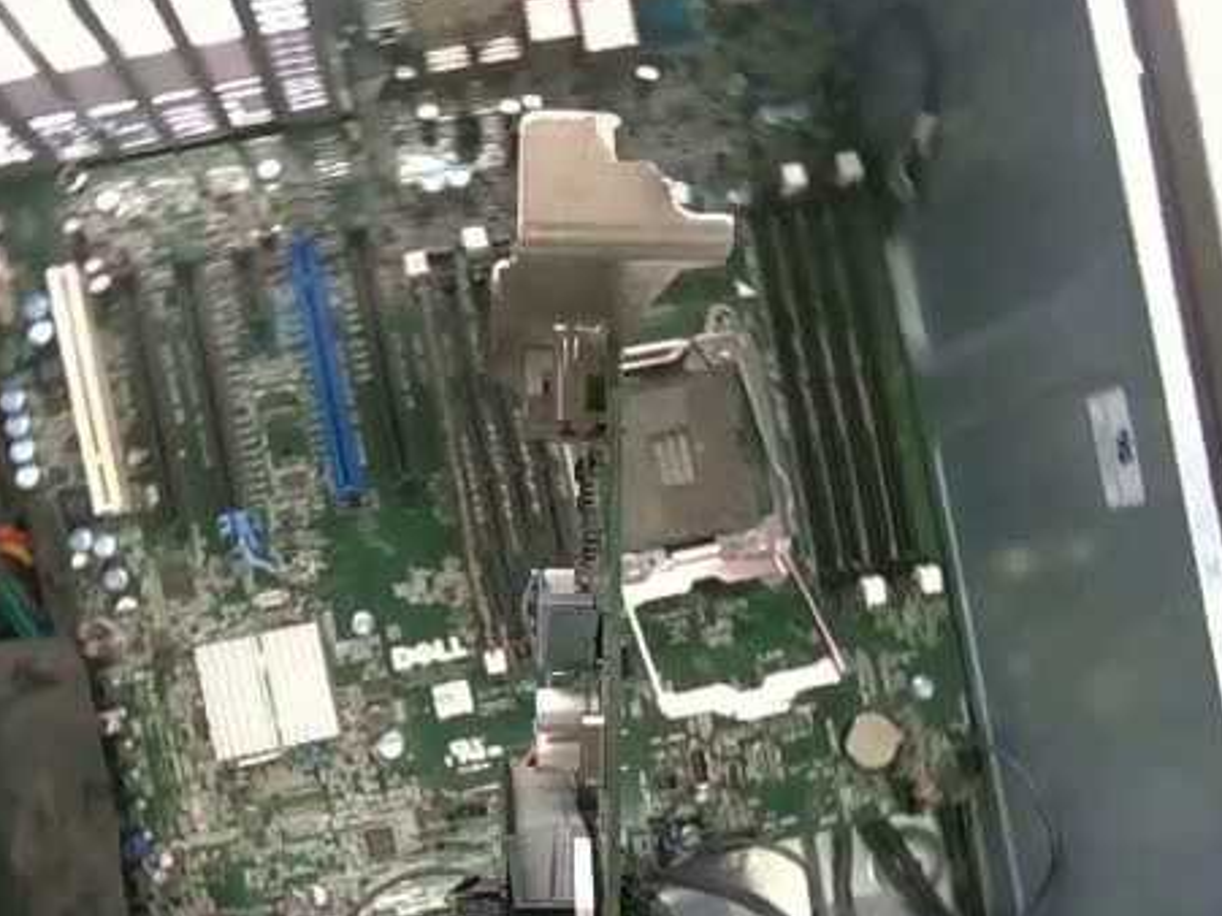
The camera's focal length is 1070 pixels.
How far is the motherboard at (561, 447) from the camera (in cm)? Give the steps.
Physical size ≈ 31.2 cm
Opposite edges: (42, 557), (906, 374)
Apparent size = √((906 − 42)² + (557 − 374)²) = 883 px
Distance from the camera = focal length × physical size / apparent size = 1070 × 31.2 / 883 = 37.8 cm
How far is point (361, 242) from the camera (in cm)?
37.6
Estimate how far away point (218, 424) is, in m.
0.377
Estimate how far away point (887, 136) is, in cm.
36.6
